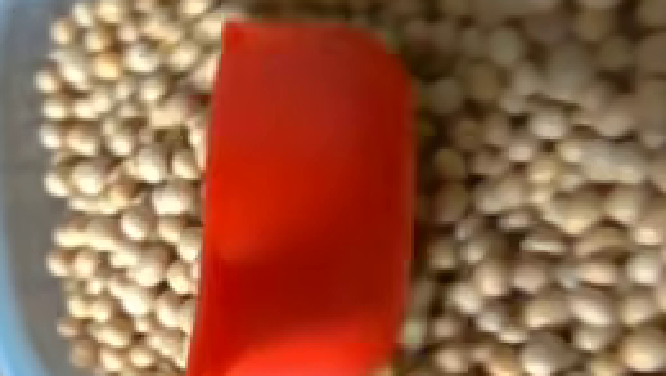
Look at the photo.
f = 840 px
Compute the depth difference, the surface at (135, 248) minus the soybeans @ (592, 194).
36mm
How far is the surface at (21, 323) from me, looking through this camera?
168mm
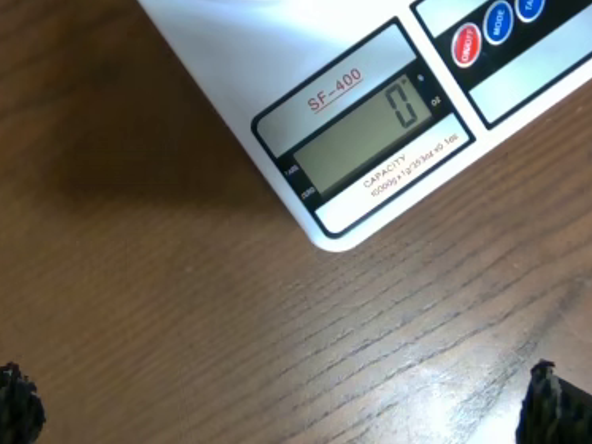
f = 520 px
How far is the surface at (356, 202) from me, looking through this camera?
197mm
